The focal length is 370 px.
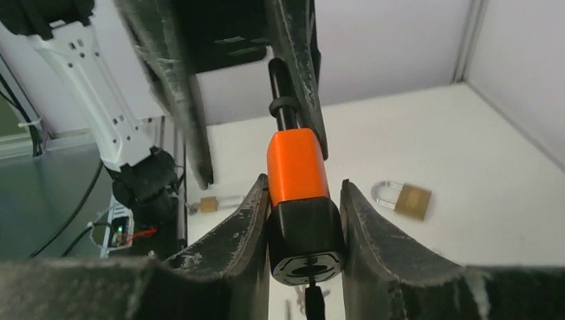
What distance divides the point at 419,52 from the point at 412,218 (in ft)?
1.60

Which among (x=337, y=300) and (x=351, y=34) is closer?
(x=337, y=300)

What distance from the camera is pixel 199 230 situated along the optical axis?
25.29 inches

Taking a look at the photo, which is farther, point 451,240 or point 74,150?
point 74,150

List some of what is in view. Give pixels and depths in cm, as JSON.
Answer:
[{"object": "dark key", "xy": [314, 318], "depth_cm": 10.8}]

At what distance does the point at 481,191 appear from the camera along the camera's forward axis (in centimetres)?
65.1

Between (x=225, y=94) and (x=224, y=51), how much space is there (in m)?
0.72

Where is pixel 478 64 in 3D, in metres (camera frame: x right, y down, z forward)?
(0.495, -0.240, 0.891)

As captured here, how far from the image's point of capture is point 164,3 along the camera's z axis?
0.433 feet

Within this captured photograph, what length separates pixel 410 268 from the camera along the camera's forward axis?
68mm

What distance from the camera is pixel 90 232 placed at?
0.65 meters

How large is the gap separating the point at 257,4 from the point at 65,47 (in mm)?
378

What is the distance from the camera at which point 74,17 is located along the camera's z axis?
0.46 meters

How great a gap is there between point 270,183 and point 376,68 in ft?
2.85

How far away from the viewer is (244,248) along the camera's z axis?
84mm

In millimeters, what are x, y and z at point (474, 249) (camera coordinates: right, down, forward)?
(301, 140, 566)

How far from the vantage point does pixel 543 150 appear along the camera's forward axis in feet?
2.34

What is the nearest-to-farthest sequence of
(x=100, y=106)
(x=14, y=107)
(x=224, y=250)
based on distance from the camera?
1. (x=224, y=250)
2. (x=100, y=106)
3. (x=14, y=107)
